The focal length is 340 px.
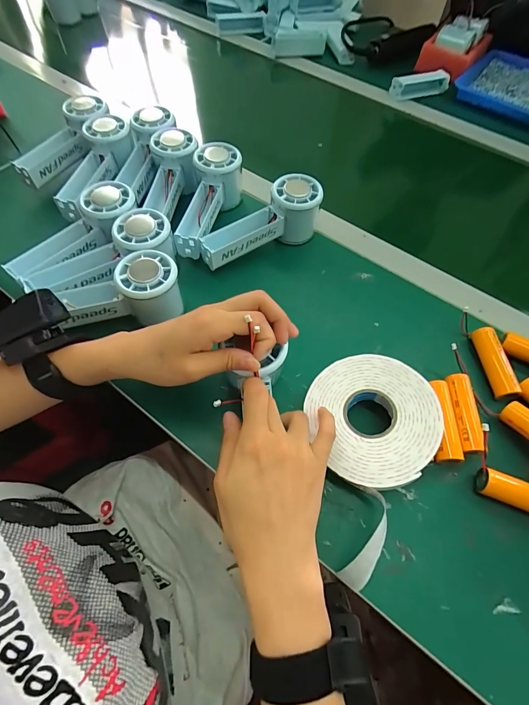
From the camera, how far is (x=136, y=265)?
326mm

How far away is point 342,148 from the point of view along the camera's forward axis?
2.833ft

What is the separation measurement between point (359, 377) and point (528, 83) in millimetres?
747

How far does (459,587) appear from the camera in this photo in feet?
0.842

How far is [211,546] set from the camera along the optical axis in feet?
1.347

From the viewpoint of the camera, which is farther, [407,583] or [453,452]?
[453,452]

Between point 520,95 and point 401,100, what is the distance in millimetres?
216

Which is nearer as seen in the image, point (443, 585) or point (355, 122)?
point (443, 585)

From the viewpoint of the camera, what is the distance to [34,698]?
0.159 m

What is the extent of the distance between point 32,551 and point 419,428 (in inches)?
11.07

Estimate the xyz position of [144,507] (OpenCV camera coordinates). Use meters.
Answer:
(-0.139, 0.180, 0.396)

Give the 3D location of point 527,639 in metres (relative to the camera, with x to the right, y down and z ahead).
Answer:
(0.186, 0.202, 0.241)

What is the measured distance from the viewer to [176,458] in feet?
1.497

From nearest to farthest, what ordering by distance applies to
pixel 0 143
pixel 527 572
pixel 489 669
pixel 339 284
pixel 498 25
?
pixel 489 669 < pixel 527 572 < pixel 339 284 < pixel 0 143 < pixel 498 25

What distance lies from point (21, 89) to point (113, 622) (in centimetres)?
83.6

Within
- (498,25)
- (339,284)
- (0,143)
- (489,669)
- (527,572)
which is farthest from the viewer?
(498,25)

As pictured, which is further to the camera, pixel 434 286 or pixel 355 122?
pixel 355 122

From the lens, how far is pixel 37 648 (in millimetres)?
179

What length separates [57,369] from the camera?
271 mm

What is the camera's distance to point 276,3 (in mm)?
703

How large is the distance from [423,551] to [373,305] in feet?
0.816

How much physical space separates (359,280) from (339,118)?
565 mm

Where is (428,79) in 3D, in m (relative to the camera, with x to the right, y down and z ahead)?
(0.286, -0.475, 0.594)
